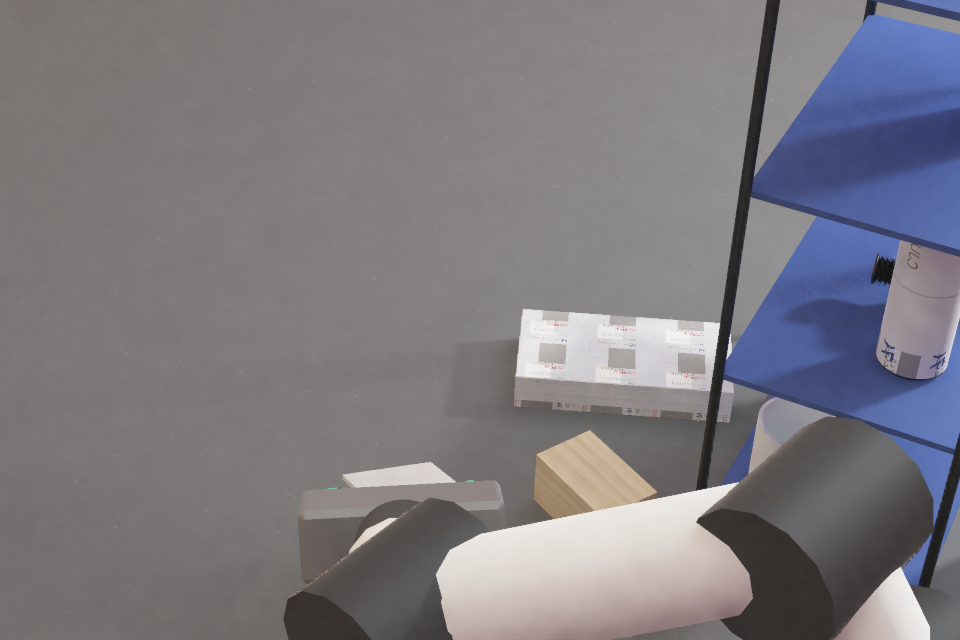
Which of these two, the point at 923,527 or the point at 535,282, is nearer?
the point at 923,527

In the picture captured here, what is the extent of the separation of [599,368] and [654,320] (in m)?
0.089

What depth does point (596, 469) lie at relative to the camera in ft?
4.317

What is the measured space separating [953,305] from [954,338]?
0.093m

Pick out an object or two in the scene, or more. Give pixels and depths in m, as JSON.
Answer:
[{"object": "can", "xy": [920, 313], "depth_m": 1.185}]

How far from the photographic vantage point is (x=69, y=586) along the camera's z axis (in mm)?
1269

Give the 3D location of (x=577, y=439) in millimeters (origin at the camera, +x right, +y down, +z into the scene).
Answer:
(80, 98, 1344)

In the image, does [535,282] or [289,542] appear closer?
[289,542]

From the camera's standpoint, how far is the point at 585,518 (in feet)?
3.161

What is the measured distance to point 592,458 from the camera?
4.350ft

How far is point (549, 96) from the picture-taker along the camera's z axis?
1.880 meters

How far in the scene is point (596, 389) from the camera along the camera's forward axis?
1429 mm

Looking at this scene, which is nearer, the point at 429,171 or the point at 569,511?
the point at 569,511

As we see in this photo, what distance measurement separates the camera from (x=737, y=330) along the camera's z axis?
1544 mm

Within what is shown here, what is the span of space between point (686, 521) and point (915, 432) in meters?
0.315

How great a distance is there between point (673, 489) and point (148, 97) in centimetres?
82.1

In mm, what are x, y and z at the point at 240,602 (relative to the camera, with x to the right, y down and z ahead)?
(-183, 216, 1260)

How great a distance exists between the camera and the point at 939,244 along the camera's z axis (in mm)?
1083
